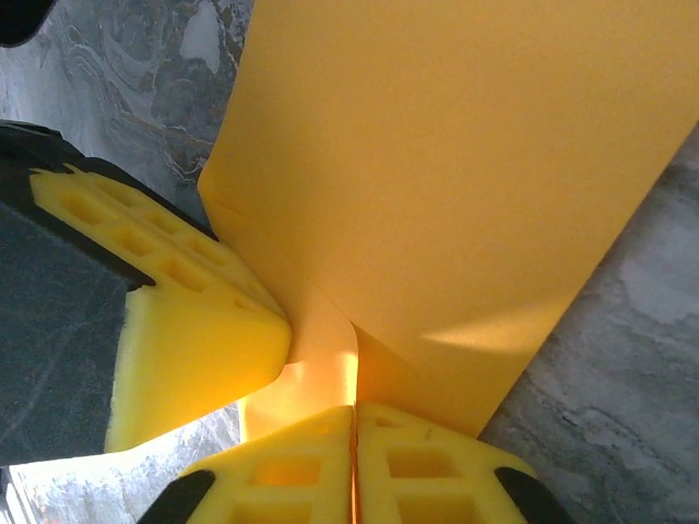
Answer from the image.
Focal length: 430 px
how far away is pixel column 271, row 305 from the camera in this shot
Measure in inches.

4.1 inches

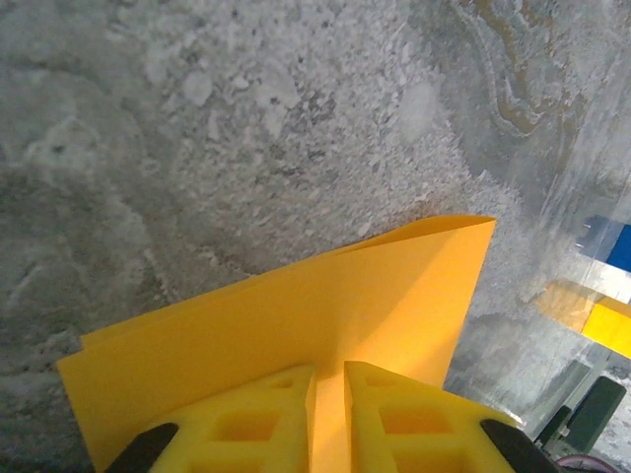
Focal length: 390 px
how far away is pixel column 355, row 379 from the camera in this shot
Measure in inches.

3.1 inches

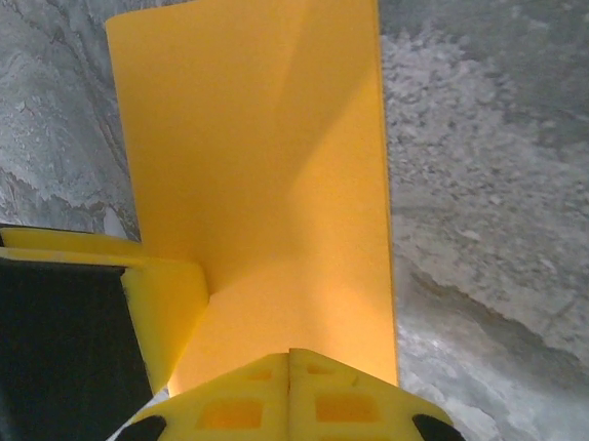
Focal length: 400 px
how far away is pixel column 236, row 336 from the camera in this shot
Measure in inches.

5.8 inches

